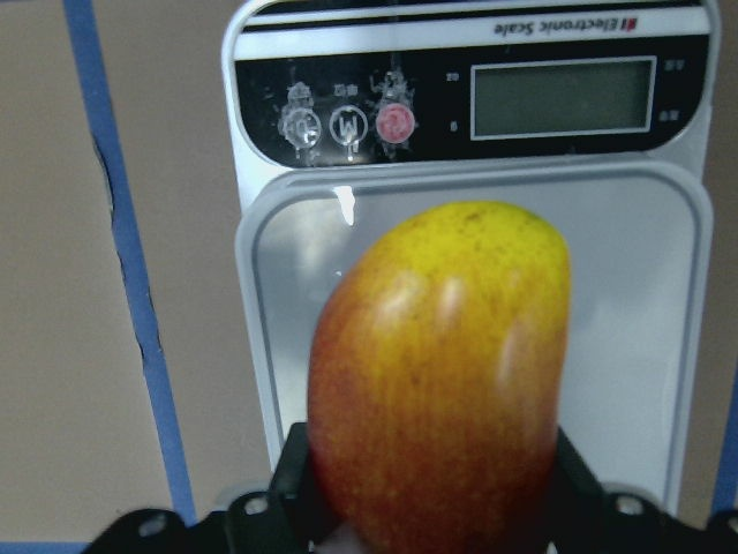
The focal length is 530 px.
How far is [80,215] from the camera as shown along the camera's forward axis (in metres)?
0.200

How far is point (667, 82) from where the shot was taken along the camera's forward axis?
0.158 meters

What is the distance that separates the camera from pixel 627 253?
169 mm

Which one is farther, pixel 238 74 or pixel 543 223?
pixel 238 74

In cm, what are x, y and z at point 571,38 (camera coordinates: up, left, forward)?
(7.0, -5.8, 15.5)

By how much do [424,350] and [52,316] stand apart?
16.6cm

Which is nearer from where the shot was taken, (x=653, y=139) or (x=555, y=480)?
(x=555, y=480)

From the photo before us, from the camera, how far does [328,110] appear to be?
163 mm

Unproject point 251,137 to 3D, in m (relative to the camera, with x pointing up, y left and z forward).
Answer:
(0.044, 0.037, 0.167)

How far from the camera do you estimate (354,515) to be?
0.446 ft

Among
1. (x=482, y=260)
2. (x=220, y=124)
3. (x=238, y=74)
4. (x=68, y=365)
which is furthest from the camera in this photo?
(x=68, y=365)

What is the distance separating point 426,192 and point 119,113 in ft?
0.371

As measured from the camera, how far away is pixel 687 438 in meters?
0.226

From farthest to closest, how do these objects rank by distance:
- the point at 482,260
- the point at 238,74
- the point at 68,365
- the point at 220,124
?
the point at 68,365 > the point at 220,124 > the point at 238,74 > the point at 482,260

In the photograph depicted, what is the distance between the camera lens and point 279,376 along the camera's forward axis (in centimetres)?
18.4

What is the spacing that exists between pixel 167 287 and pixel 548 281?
14.6cm

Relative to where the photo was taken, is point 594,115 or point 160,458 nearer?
point 594,115

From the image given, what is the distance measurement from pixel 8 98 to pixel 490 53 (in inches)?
6.52

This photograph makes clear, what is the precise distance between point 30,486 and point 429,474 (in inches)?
8.08

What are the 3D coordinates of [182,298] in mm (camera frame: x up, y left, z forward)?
(-8, 74, 209)

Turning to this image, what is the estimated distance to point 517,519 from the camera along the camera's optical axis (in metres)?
0.131

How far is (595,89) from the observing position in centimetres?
15.9

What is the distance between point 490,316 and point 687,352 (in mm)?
98
